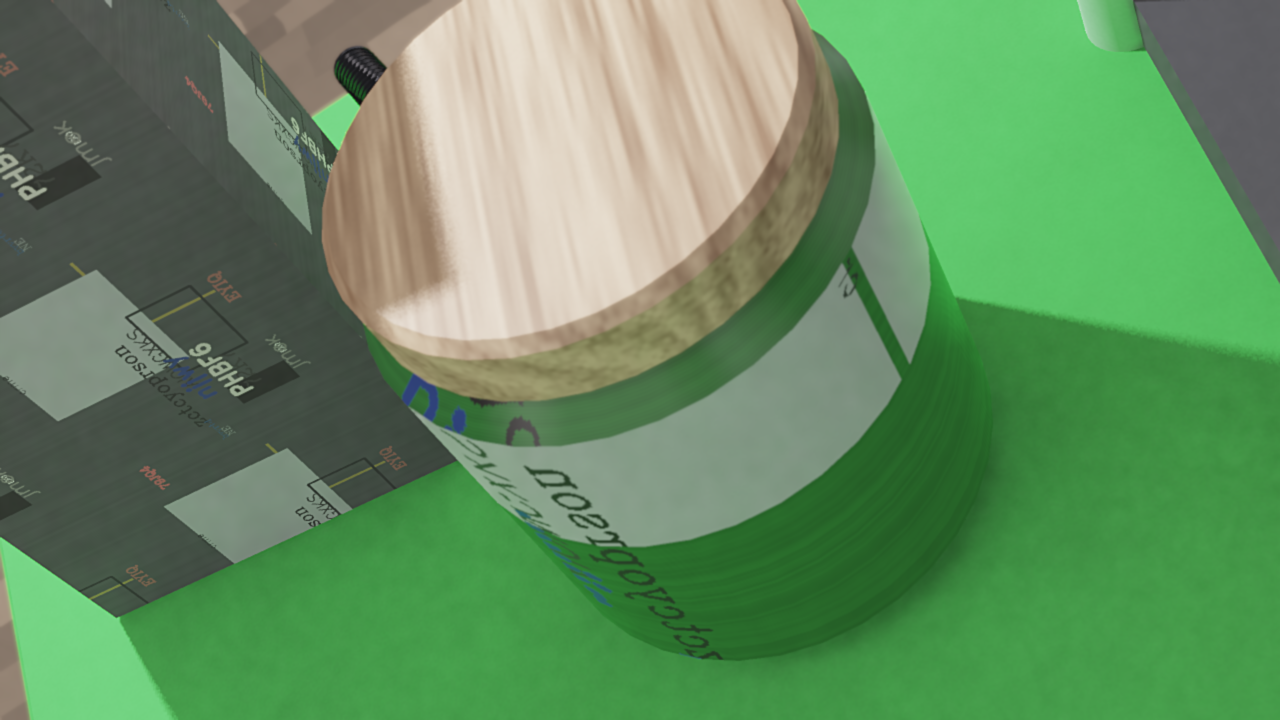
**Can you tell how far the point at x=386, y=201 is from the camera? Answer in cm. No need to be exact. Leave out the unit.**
26

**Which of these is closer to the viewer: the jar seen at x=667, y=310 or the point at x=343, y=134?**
jar seen at x=667, y=310

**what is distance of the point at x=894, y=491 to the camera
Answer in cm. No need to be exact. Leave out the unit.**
28

